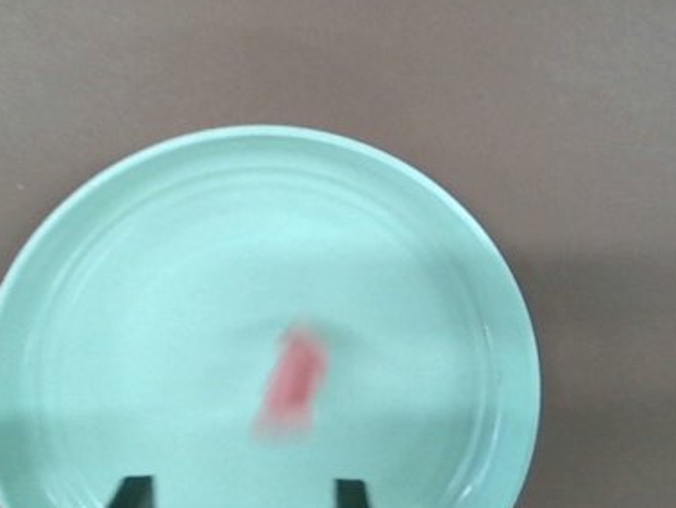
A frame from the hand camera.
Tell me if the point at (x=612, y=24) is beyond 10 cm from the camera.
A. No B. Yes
B. Yes

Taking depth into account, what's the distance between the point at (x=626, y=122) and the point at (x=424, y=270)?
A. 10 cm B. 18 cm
A. 10 cm

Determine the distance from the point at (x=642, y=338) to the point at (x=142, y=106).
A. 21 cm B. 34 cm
A. 21 cm

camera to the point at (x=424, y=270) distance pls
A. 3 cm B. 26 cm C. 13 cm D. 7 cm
B. 26 cm

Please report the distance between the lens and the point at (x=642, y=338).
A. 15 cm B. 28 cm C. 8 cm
B. 28 cm

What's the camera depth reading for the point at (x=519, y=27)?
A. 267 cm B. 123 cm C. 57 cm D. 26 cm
D. 26 cm

